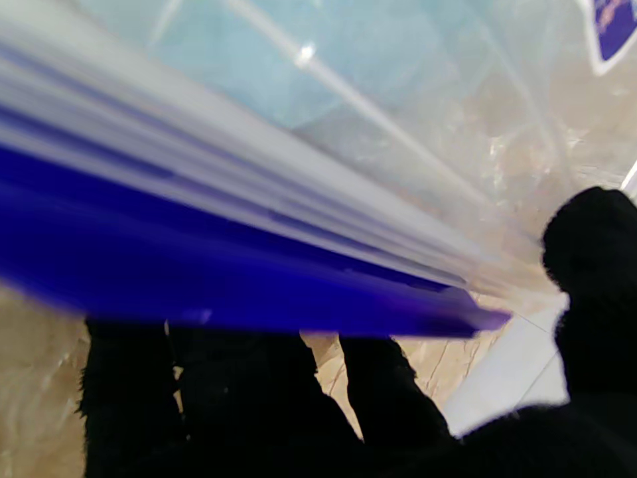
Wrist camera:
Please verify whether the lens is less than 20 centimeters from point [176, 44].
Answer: Yep
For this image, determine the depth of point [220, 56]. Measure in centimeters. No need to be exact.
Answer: 10 centimeters
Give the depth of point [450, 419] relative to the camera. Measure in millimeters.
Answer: 355 millimeters
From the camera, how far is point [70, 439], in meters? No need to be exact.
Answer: 0.12 meters
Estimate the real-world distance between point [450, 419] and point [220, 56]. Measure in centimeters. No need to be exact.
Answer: 38 centimeters
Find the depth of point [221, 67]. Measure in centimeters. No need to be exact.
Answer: 10 centimeters
